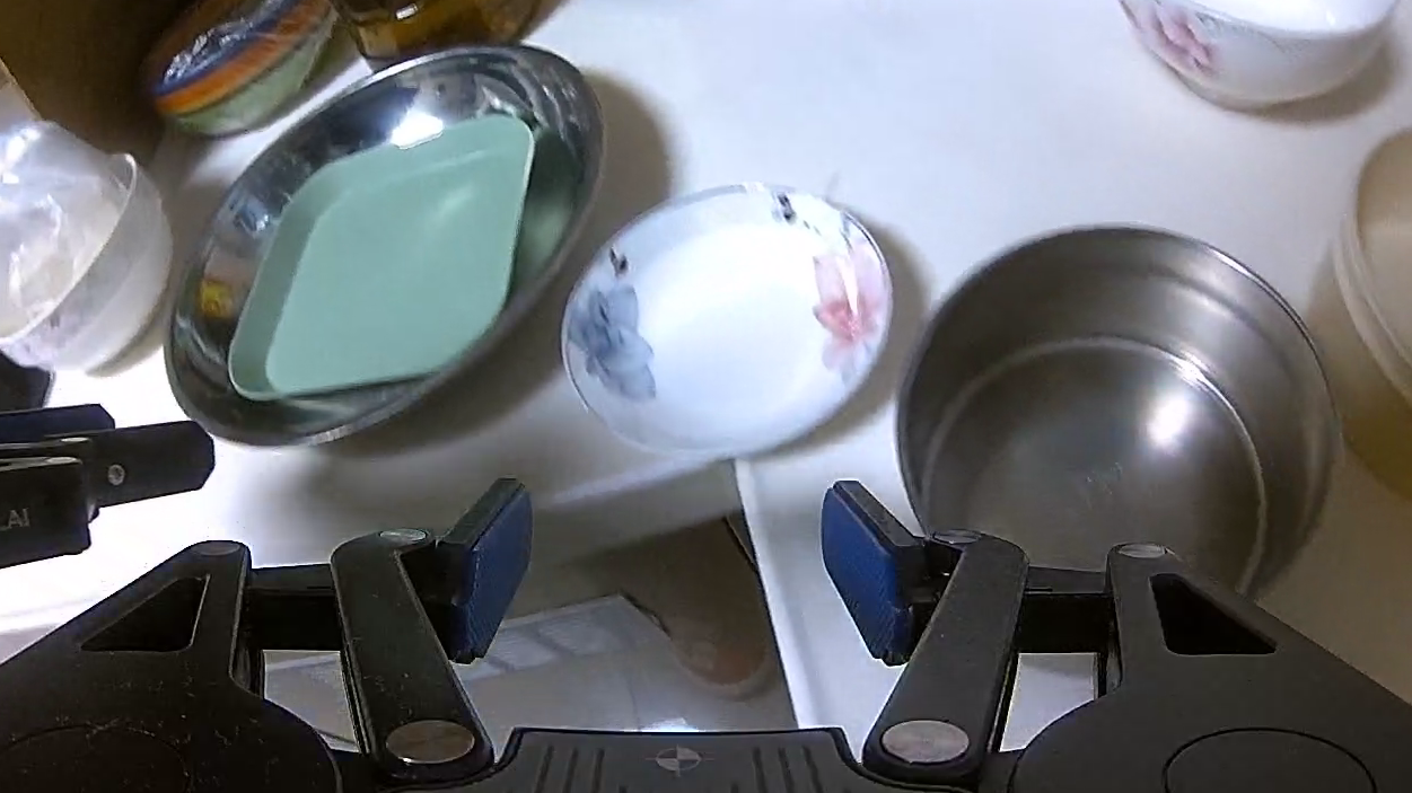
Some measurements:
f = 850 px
Query: Grasp planning: width of the dish at (731, 317)? Round it.
Result: About 0.10 m
Query: Of the steel bowl at (443, 88) and the dish at (731, 317), which has the smaller depth?
Result: The dish
Query: Please tell me the depth of the green plate at (393, 252) as seen from the camera. Round it.
Result: About 0.36 m
